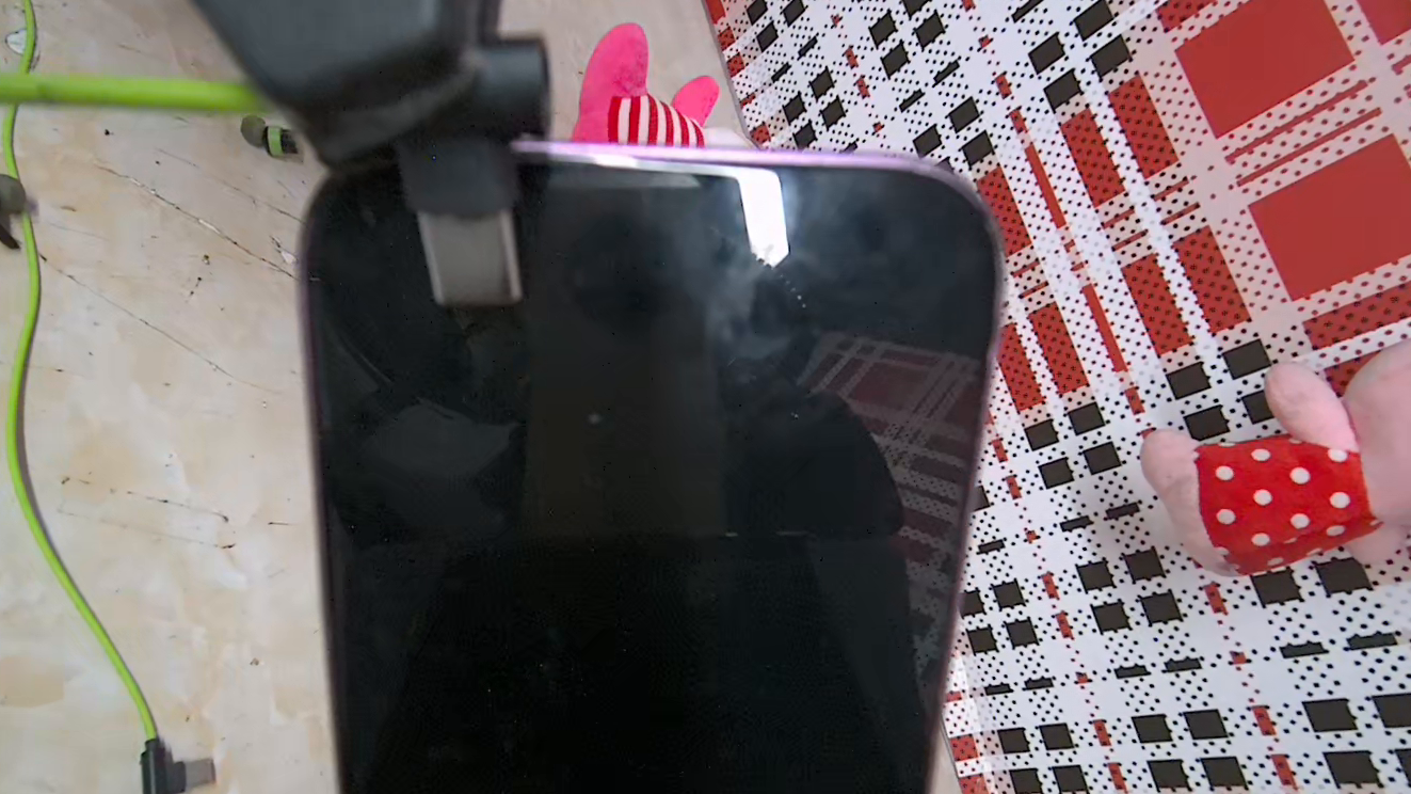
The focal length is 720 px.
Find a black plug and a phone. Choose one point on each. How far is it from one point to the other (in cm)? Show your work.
Black plug: at (171, 778), depth: about 24.5 cm
Phone: at (647, 475), depth: about 8.0 cm
Gap in the image plane: about 18.6 cm
Depth gap = 24.5 - 8.0 = 16.5 cm
Straight-line distance = sqrt(gap in the image plane^2 + depth gap^2) = sqrt(18.6^2 + 16.5^2) = 24.9 cm
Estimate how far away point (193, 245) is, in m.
0.311
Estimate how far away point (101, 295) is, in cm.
28.1
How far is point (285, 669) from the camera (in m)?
0.284
